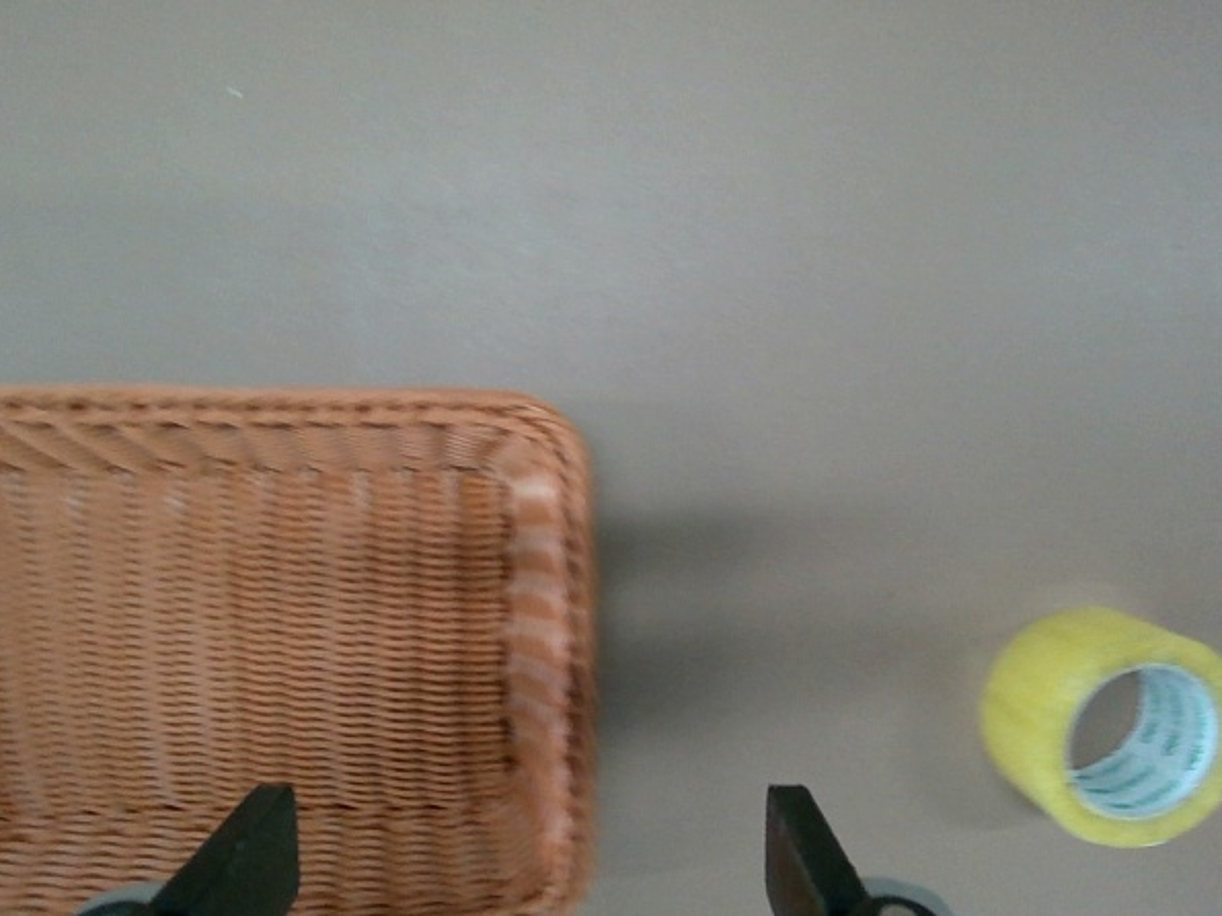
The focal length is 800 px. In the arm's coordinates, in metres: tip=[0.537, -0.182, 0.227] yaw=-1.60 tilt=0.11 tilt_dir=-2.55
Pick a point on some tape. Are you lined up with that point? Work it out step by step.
Tape: at (1112, 730)
Going straight down, the gripper lands at: (533, 565)
Offset right in the picture ≈ 0.312 m
Offset up in the picture ≈ -0.115 m
Picture right, in the arm's axes = (cos(yaw), sin(yaw)) = (cos(-1.60), sin(-1.60)) = (-0.029, -1.000)
Picture up, in the arm's axes = (-sin(yaw), cos(yaw)) = (1.000, -0.029)
Move = offset right × picture right + offset up × picture up = 0.312 × (-0.029, -1.000) + (-0.115) × (1.000, -0.029) = (-0.124, -0.309) m
Target = tip + move = (0.537, -0.182) + (-0.124, -0.309) = (0.413, -0.491) m
Length of the move = √((-0.124)² + (-0.309)²) = 0.333 m
Lined up (within 0.02 m)? 0.333 ≥ 0.02, so no
